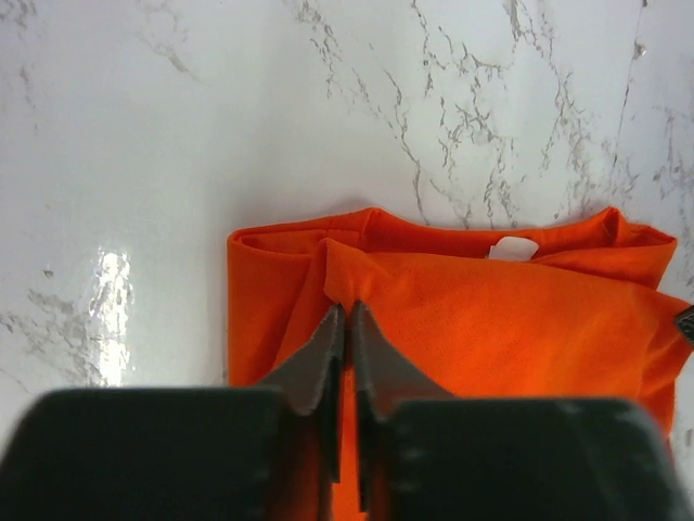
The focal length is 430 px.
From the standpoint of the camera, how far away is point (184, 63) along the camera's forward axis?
0.520 feet

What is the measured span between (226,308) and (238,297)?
0.047ft

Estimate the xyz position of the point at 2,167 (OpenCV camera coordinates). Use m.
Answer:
(-0.122, -0.033, 0.146)

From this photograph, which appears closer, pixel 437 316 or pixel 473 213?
pixel 437 316

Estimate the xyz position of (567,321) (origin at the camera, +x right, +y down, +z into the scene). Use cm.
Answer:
(10.0, 2.8, 19.7)

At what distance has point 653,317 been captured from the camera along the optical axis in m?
0.215

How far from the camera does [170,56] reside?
0.157 meters

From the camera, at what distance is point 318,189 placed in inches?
7.16

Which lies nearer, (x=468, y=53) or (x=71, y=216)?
(x=71, y=216)

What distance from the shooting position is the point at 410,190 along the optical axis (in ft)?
0.641

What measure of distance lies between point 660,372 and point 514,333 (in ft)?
0.336

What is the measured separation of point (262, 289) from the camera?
0.545 feet

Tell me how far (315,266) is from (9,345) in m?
0.116

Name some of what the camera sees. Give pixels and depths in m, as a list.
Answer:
- shirt (488, 315): 0.183 m

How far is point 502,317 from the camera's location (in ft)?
0.608

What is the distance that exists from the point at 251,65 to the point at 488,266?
12.8 cm

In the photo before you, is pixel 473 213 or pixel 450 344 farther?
pixel 473 213

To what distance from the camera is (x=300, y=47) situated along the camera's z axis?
17.1 centimetres
